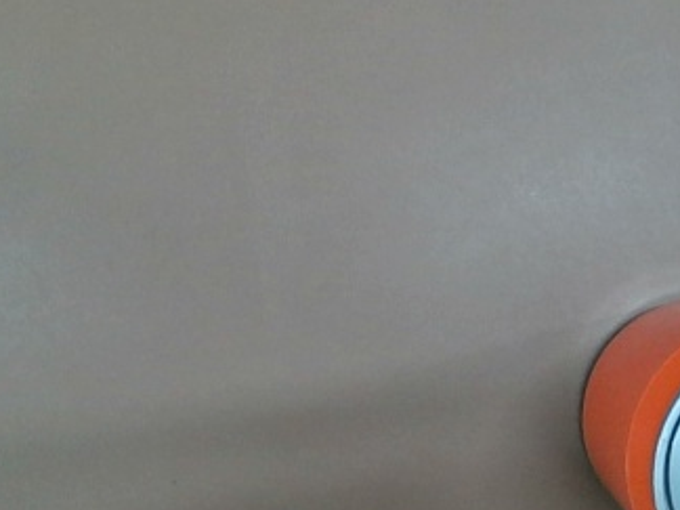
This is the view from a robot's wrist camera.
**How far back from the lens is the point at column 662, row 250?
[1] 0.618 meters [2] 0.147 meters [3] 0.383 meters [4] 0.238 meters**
1

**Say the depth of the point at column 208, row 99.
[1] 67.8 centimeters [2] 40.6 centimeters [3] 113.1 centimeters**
1

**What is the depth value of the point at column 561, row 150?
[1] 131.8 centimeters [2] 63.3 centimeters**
2

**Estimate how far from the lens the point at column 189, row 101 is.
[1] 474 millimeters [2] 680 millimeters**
2

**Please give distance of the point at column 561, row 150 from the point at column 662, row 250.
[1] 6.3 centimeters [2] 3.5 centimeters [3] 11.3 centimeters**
3

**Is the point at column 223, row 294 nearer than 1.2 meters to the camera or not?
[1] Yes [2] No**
1

